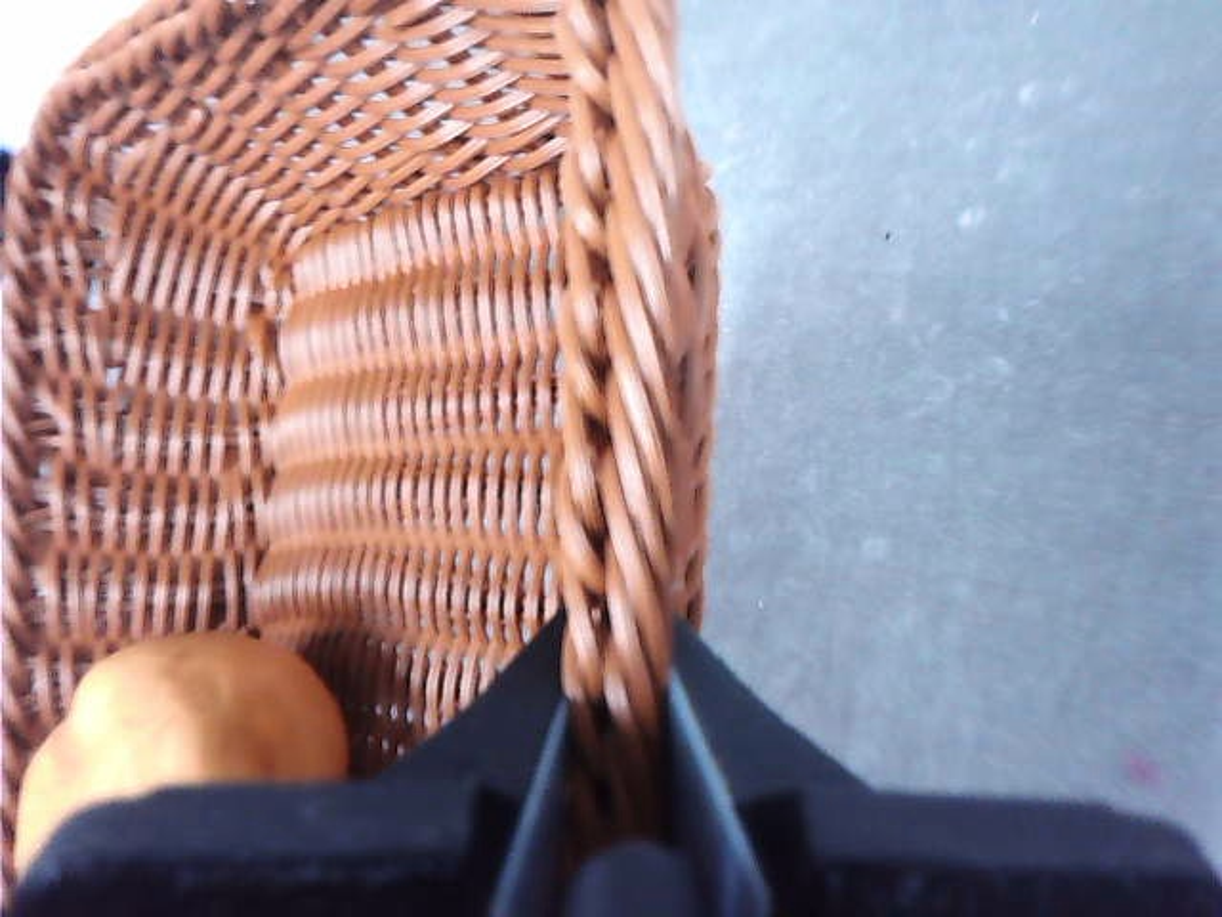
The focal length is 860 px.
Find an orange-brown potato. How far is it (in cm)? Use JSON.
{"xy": [182, 726], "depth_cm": 16.5}
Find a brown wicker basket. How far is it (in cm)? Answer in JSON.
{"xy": [384, 440], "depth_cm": 20.5}
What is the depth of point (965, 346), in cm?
40.1
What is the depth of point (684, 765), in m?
0.10
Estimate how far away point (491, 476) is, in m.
0.18
